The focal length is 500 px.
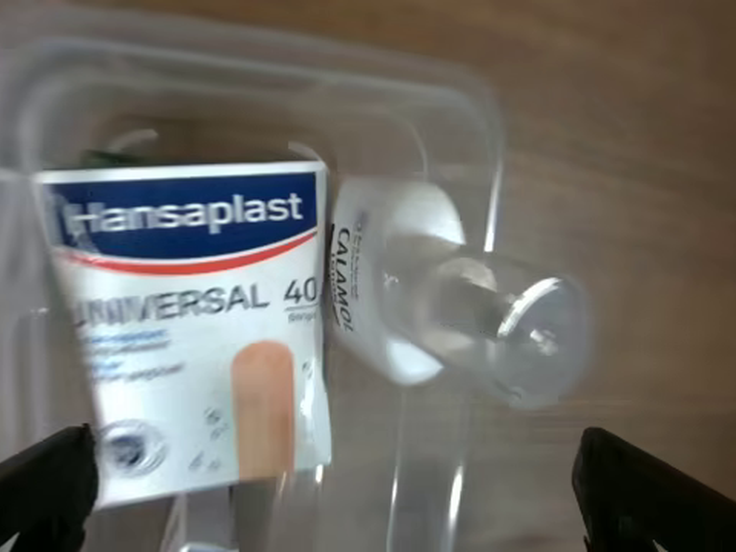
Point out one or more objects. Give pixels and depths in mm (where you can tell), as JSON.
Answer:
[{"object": "Hansaplast box", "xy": [192, 321], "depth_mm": 144}, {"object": "clear cap", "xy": [437, 299]}]

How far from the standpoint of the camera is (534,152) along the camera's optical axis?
10.90 inches

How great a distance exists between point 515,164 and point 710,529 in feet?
0.759

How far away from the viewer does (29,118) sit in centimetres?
18.0

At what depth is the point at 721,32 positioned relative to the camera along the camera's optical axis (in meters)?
0.315

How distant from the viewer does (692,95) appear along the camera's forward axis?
316mm

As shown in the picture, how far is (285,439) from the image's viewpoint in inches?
6.63

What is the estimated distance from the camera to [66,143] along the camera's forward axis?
186 mm

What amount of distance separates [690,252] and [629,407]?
113mm

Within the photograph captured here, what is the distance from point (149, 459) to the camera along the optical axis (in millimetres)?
150

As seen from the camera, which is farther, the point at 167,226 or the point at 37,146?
the point at 37,146

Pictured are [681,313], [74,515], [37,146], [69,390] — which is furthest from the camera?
[681,313]

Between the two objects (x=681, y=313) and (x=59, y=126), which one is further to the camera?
(x=681, y=313)

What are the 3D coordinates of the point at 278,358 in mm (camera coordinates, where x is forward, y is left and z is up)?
(160, 29, -27)

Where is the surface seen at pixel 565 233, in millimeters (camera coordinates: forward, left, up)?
(298, -115, 25)

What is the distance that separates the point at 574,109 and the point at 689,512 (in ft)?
0.842

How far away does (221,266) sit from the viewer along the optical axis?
0.470 ft

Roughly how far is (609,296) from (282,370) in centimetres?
24.4
